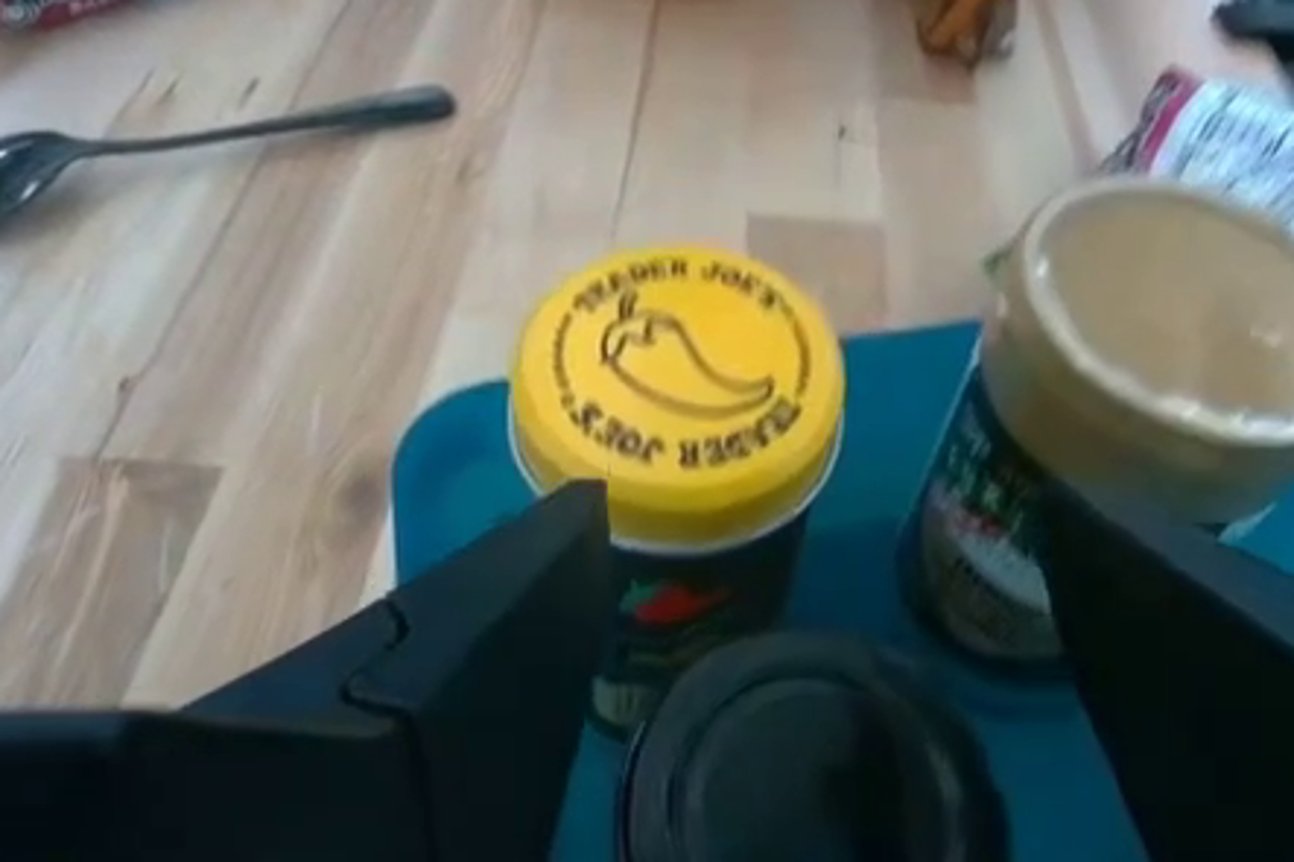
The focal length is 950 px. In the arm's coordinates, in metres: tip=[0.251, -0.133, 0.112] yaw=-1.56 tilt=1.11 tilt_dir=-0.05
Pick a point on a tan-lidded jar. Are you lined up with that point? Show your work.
Tan-lidded jar: at (1187, 349)
Going straight down, the gripper lands at: (739, 843)
Error right in the picture ≈ 0.057 m
Error up in the picture ≈ 0.039 m
Picture right, in the arm's axes = (cos(yaw), sin(yaw)) = (cos(-1.56), sin(-1.56)) = (0.011, -1.000)
Picture up, in the arm's axes = (-sin(yaw), cos(yaw)) = (1.000, 0.011)
Move = error right · picture right + error up · picture up = 0.057 · (0.011, -1.000) + 0.039 · (1.000, 0.011) = (0.040, -0.057) m
Goal = tip + move = (0.251, -0.133) + (0.040, -0.057) = (0.291, -0.190) m
Length of the move = √(0.040² + (-0.057)²) = 0.070 m
Lined up (within 0.02 m)? 0.070 ≥ 0.02, so no
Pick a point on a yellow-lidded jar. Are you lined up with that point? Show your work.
Yellow-lidded jar: at (676, 407)
Going straight down, the gripper lands at: (739, 843)
Error right in the picture ≈ -0.020 m
Error up in the picture ≈ 0.019 m
Picture right, in the arm's axes = (cos(yaw), sin(yaw)) = (cos(-1.56), sin(-1.56)) = (0.011, -1.000)
Picture up, in the arm's axes = (-sin(yaw), cos(yaw)) = (1.000, 0.011)
Move = error right · picture right + error up · picture up = -0.020 · (0.011, -1.000) + 0.019 · (1.000, 0.011) = (0.019, 0.020) m
Goal = tip + move = (0.251, -0.133) + (0.019, 0.020) = (0.270, -0.113) m
Length of the move = √(0.019² + 0.020²) = 0.028 m
Lined up (within 0.02 m)? 0.028 ≥ 0.02, so no
